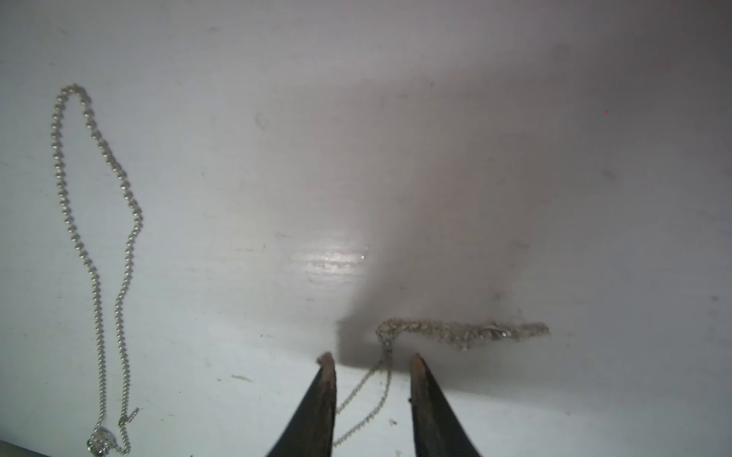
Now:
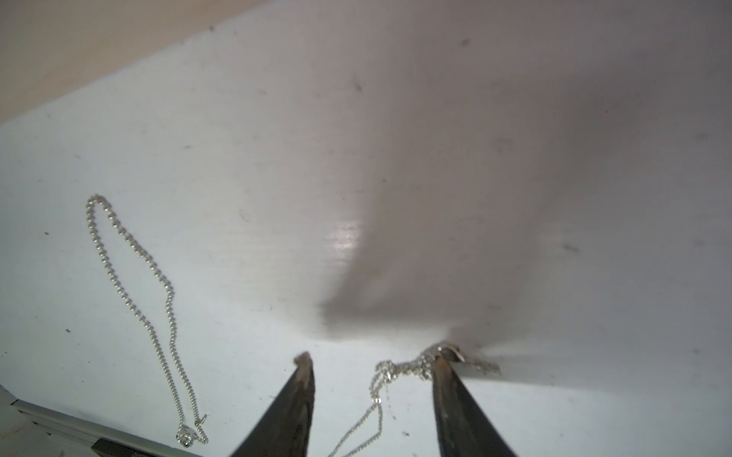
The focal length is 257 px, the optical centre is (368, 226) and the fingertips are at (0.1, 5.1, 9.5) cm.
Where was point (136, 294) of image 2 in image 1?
[89, 227]
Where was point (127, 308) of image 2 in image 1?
[71, 246]
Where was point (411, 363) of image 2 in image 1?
[427, 321]
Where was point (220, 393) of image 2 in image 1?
[166, 375]
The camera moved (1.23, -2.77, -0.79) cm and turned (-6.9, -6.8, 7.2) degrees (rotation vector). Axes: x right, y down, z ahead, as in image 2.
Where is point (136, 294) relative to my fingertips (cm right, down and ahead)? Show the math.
Same point in image 1: (89, 227)
Lens distortion: small
Corrected for the turn = (89, 227) rotated by (6.9, 6.8, -7.2) degrees = (148, 227)
Shift in y = 227 - 294 = -67 px
Pixels from centre = 227 - 226 = 1 px
Depth = (focal length * move down - pixels from centre * move ahead) / shift = (257 * (-2.77) - 1 * (-0.79)) / (-67) = (-711.89 - (-0.79)) / (-67) = -711.1 / (-67) = 10.6 cm
Right of the camera: about -9.6 cm
Down from the camera: about 2.6 cm
Offset = (right, down, depth) - fingertips = (-9.6, 2.6, 10.6) - (0.1, 5.1, 9.5) = (-9.7, -2.5, 1.1) cm
Would the fingertips close on that exact spot? no
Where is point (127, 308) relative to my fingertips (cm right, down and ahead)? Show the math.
Same point in image 1: (71, 246)
Lens distortion: small
Corrected for the turn = (71, 246) rotated by (6.9, 6.8, -7.2) degrees = (138, 245)
Shift in y = 245 - 308 = -63 px
Pixels from centre = 245 - 226 = 19 px
Depth = (focal length * move down - pixels from centre * move ahead) / shift = (257 * (-2.77) - 19 * (-0.79)) / (-63) = (-711.89 - (-15.01)) / (-63) = -696.88 / (-63) = 11.1 cm
Right of the camera: about -10.5 cm
Down from the camera: about 3.3 cm
Offset = (right, down, depth) - fingertips = (-10.5, 3.3, 11.1) - (0.1, 5.1, 9.5) = (-10.6, -1.8, 1.6) cm
Would the fingertips close on that exact spot? no
